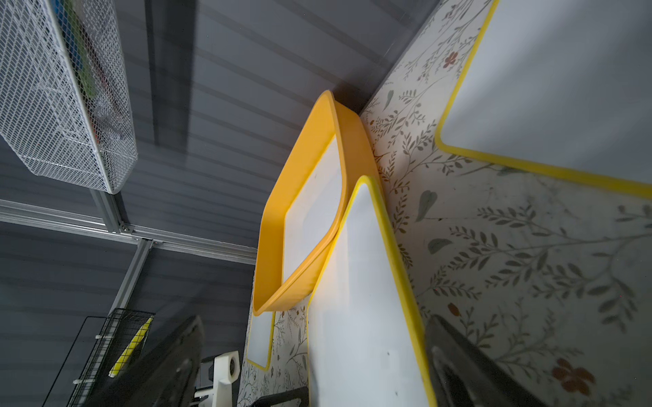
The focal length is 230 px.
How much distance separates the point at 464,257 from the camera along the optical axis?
6.96 inches

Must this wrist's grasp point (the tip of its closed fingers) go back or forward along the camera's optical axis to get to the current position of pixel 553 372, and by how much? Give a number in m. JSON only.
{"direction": "forward", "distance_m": 0.025}

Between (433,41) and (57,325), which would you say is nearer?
(433,41)

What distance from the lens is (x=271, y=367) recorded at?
1.539 feet

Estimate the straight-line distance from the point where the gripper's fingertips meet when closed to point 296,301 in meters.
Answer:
0.329

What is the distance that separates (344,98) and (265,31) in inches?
6.01

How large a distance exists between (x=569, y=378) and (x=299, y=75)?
396mm

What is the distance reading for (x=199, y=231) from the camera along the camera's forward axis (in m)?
0.733

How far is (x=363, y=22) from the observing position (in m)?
0.308

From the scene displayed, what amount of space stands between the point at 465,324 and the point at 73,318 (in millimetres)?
896

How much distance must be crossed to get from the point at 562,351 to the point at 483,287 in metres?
0.045

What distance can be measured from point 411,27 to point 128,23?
383 mm

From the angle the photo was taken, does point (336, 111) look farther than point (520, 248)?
Yes

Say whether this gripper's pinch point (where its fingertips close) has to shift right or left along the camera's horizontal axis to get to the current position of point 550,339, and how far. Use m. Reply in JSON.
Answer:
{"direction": "right", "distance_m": 0.127}

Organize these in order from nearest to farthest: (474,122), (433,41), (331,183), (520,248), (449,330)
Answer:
(449,330), (520,248), (474,122), (433,41), (331,183)

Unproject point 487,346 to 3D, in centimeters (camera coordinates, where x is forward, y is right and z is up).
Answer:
(14.9, 11.2, -8.9)

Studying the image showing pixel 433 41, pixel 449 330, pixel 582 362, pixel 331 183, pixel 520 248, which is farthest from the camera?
pixel 331 183

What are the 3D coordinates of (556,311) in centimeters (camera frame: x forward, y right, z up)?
(12.5, 13.2, -5.7)

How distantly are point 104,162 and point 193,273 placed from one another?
0.548 meters

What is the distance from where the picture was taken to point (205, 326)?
0.738 m

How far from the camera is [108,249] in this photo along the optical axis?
2.342 ft

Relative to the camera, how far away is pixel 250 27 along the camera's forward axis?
312 millimetres

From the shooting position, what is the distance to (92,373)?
56.5cm

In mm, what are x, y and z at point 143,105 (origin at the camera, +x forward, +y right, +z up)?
(404, -305, 155)

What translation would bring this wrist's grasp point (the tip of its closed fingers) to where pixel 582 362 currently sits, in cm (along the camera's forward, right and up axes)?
(1.8, 13.1, -2.4)

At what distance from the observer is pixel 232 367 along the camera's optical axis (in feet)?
0.983

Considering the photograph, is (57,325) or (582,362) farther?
(57,325)
